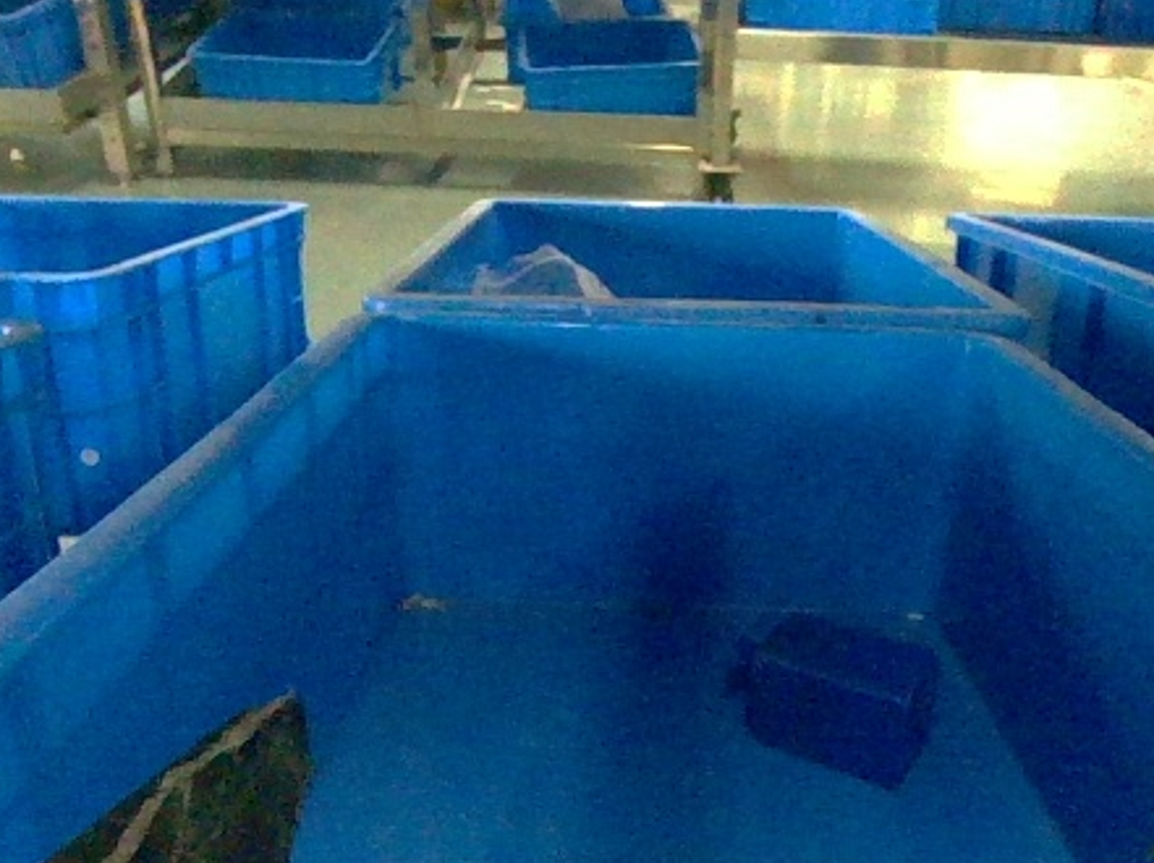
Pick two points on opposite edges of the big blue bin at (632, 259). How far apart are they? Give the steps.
Actual size ≈ 34.1 cm
Edges: (419, 251), (958, 273)
Size in the image = √((958 - 419)² + (273 - 251)²) = 539 px
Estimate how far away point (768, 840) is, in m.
0.414
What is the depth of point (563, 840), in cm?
41.2
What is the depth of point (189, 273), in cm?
70.9
